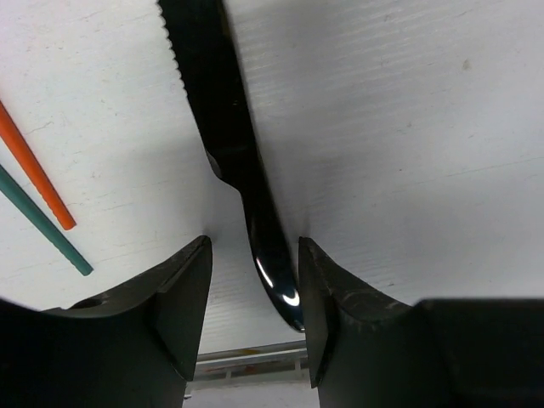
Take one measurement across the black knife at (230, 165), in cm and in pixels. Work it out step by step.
True span ≈ 1.9 cm
Edges: (213, 171), (260, 157)
Span in the image = √((260 - 213)² + (171 - 157)²) = 49 px
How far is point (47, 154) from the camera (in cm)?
12.7
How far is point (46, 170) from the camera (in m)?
0.131
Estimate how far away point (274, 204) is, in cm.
13.8
